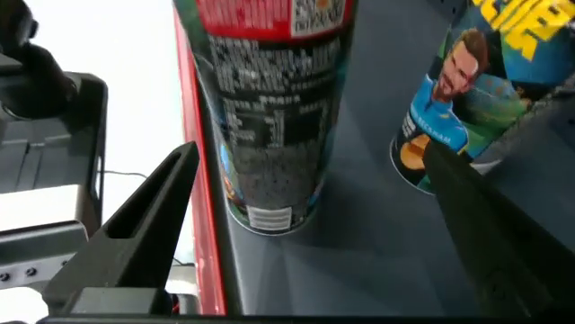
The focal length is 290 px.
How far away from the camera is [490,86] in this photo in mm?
138

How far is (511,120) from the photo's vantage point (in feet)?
0.466

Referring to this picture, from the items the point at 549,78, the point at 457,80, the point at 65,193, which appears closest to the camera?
the point at 549,78

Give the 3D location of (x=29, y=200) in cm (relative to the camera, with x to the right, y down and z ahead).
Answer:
(-31.3, 4.7, 35.4)

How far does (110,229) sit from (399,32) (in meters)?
0.345

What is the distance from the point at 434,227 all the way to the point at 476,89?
4.03 inches

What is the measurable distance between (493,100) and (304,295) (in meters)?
0.148

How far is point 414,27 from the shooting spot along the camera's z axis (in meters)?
0.335

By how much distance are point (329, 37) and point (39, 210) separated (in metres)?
0.411

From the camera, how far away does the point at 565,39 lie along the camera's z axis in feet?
0.356

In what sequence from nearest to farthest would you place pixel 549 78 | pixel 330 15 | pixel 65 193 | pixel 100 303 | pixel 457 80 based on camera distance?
pixel 100 303 < pixel 330 15 < pixel 549 78 < pixel 457 80 < pixel 65 193

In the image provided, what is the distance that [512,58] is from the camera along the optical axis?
125mm

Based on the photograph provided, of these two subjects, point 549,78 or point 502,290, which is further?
point 549,78

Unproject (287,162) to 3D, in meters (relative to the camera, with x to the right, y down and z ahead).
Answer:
(0.001, 0.000, 0.140)

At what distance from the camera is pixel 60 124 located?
41.3cm

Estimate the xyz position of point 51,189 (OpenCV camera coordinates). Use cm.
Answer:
(-29.3, 3.5, 36.3)

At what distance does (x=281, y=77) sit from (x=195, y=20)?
3.3 cm

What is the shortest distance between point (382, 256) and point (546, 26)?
0.145 metres

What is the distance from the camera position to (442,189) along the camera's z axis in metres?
0.110

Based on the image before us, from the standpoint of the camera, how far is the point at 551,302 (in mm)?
63

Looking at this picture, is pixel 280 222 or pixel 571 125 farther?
pixel 571 125

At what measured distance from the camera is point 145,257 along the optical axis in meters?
0.080

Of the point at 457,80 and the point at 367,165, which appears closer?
the point at 457,80
